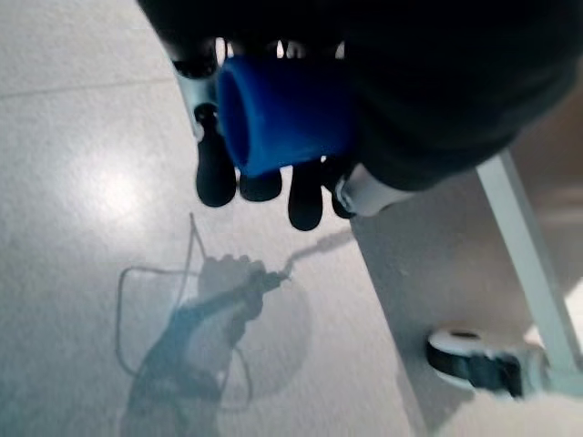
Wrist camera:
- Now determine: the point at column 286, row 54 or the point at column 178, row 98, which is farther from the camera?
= point at column 178, row 98
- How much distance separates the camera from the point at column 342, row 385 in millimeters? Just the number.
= 397
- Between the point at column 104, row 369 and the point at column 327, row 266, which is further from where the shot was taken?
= point at column 327, row 266
